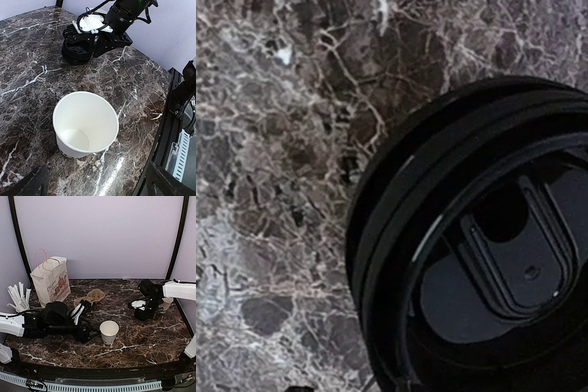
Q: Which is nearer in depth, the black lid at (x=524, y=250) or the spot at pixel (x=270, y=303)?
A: the black lid at (x=524, y=250)
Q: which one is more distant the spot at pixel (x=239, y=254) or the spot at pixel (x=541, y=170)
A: the spot at pixel (x=239, y=254)
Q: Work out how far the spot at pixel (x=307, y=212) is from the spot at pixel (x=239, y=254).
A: 24mm
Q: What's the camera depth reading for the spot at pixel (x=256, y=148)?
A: 121mm
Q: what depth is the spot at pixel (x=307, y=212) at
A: 131mm
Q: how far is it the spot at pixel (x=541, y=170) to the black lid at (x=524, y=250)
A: 20mm
